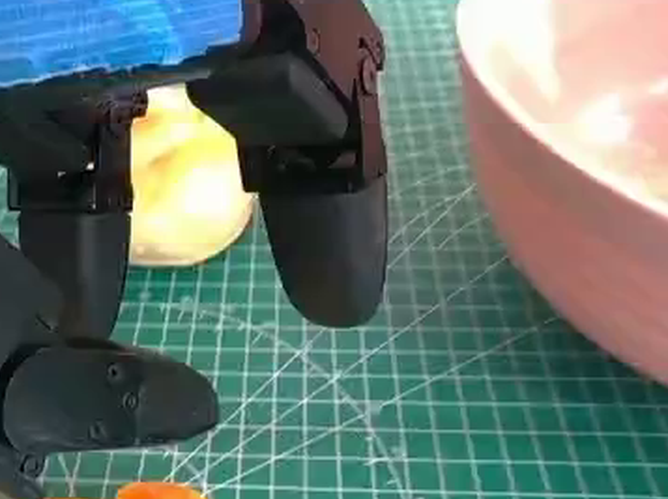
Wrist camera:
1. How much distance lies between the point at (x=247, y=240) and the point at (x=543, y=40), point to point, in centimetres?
13.2
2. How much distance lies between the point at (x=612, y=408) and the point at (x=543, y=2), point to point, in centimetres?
14.0
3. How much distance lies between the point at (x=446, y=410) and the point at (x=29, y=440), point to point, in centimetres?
16.7
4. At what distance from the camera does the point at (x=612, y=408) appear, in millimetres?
238
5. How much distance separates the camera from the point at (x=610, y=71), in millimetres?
294
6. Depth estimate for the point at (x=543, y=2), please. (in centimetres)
26.9
